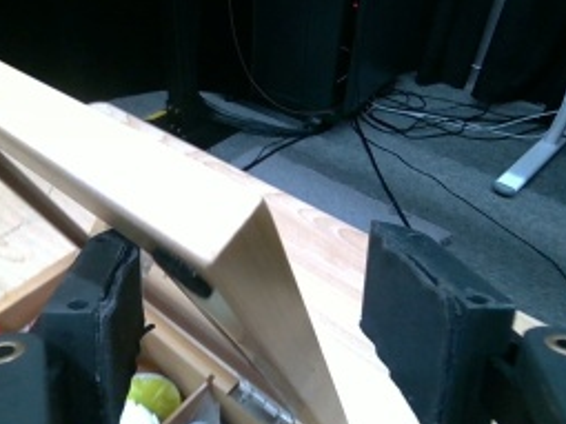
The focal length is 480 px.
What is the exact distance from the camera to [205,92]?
1.788 metres

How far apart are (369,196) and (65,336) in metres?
1.529

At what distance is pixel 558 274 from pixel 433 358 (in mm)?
1459

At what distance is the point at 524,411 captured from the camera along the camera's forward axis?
0.067m

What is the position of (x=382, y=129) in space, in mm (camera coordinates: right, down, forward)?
(360, -303, 1866)

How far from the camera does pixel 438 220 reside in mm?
1492

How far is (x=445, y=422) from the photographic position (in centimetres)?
7.8

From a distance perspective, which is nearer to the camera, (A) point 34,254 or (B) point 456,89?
(A) point 34,254

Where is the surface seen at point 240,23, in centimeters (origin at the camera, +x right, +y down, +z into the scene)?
(-14.2, -61.7, 158.8)

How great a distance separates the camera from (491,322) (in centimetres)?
7.3

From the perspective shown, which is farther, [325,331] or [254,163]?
[254,163]

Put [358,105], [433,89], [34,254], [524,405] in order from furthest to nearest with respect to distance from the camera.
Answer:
1. [433,89]
2. [358,105]
3. [34,254]
4. [524,405]

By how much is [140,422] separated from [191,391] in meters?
0.039

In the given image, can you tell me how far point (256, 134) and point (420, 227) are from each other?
684 mm

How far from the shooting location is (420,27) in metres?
2.018

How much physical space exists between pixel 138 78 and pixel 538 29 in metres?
1.419

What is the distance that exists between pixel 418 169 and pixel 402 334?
1663mm

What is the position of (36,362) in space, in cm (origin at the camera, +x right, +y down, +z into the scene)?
(-3.1, 1.9, 5.8)

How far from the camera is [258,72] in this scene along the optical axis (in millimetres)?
1697

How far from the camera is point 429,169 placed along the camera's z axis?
169.2 centimetres

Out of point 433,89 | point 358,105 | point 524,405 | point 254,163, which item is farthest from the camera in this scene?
point 433,89

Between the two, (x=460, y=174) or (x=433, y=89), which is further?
(x=433, y=89)

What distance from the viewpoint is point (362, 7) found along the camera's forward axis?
1.537 meters
